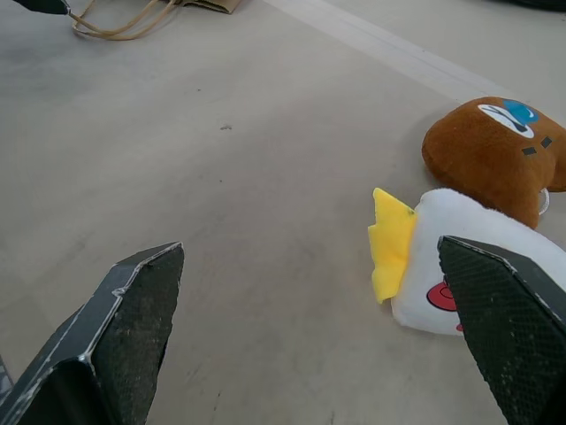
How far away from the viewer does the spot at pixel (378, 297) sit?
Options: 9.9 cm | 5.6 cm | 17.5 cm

17.5 cm

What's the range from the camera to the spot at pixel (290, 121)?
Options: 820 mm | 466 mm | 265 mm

265 mm

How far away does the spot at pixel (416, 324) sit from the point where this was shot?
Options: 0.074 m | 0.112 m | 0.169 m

0.169 m

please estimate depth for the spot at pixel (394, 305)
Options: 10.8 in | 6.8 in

6.8 in

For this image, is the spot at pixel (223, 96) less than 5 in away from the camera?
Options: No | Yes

No

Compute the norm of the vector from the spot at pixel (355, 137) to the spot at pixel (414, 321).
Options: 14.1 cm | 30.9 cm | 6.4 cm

14.1 cm

